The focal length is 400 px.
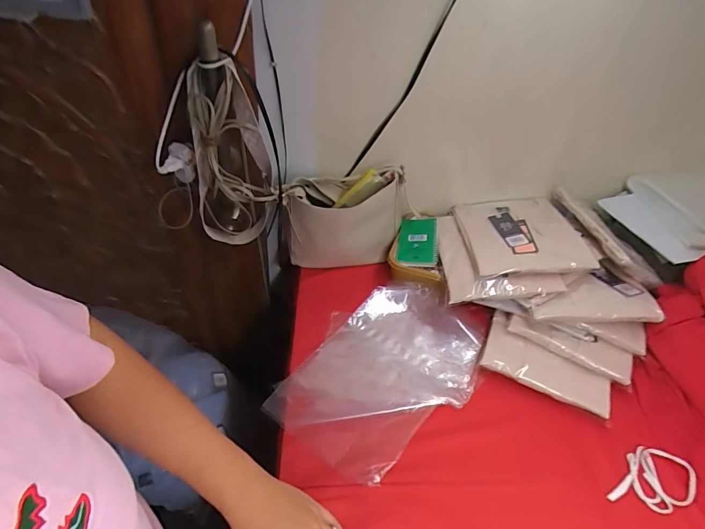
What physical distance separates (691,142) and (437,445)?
913 millimetres

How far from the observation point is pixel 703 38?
29.53 inches

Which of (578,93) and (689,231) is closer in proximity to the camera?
(689,231)

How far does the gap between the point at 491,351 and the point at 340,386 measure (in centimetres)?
27.7

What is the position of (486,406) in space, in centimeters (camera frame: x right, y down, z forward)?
(22.2, 23.7, 65.6)

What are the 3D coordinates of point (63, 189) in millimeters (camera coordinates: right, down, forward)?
(-545, -141, 745)

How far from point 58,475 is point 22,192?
71.4 cm

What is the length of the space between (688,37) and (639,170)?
315 mm

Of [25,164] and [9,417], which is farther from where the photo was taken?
[25,164]

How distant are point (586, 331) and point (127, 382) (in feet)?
2.367

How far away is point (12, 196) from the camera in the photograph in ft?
2.401

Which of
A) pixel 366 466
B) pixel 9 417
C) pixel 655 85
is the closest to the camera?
pixel 9 417

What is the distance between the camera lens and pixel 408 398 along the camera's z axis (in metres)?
0.664

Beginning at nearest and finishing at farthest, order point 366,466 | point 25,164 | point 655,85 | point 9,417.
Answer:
point 9,417 < point 366,466 < point 25,164 < point 655,85

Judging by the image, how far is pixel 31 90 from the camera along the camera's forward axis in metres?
0.622

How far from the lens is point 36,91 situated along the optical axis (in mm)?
625

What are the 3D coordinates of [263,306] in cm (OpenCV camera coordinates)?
(-24.0, 11.4, 106.7)

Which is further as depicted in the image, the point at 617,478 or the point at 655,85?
the point at 655,85

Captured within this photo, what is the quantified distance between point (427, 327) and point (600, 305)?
0.308 m

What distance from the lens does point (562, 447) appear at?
24.25 inches

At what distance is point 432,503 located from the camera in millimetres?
559

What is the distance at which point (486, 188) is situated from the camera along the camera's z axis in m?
1.085

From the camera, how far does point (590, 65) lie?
780 mm
